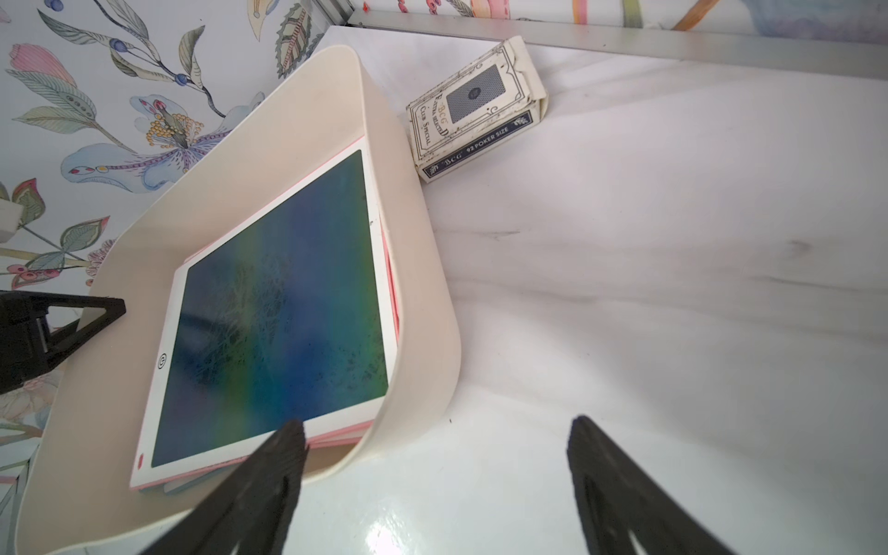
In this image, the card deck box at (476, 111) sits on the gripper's right.
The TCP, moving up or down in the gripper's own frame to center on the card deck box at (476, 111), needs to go 3 in up.
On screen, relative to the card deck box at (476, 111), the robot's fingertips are lower.
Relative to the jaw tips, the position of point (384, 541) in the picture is lower.
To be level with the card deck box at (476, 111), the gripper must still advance 7 in.
